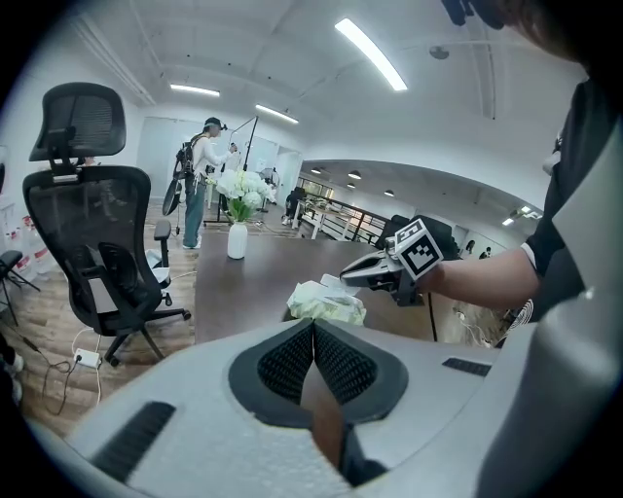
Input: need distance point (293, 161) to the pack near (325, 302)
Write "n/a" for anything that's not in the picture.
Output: Straight line: 555 cm.
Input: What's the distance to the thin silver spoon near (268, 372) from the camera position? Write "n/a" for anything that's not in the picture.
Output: n/a
